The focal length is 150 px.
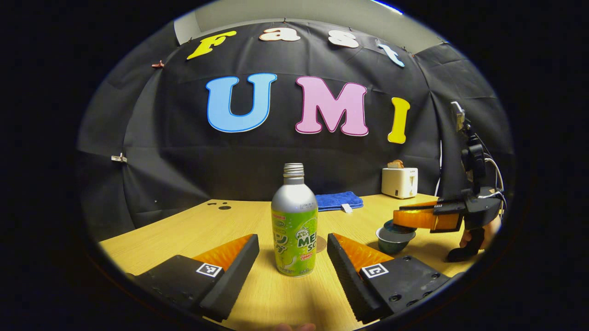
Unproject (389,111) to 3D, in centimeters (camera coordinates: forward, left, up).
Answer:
(62.9, -52.9, 35.8)

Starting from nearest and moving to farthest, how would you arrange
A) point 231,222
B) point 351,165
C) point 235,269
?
point 235,269, point 231,222, point 351,165

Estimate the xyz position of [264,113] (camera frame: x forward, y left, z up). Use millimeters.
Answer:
(576, 125, 266)

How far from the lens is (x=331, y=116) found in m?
0.603

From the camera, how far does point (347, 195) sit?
0.666 metres

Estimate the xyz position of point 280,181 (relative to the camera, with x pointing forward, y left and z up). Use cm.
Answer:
(64.5, 6.1, -6.6)

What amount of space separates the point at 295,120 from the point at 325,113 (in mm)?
137

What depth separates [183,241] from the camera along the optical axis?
11.03 inches

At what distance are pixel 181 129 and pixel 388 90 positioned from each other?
1138 mm

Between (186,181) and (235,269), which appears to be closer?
(235,269)

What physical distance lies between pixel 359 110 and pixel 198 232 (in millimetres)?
862

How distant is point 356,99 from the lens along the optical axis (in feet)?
1.954

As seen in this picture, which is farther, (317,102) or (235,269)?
(317,102)

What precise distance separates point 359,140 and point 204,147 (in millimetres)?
731

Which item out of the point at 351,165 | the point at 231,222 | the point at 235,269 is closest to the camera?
the point at 235,269

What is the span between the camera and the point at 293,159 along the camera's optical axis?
0.636 meters

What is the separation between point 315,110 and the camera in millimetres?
597

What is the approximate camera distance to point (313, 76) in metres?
0.568

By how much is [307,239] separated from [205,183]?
0.615 m

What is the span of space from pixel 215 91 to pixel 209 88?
0.161 ft

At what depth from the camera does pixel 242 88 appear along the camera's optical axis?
1.826 feet

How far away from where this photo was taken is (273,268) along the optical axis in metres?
0.237
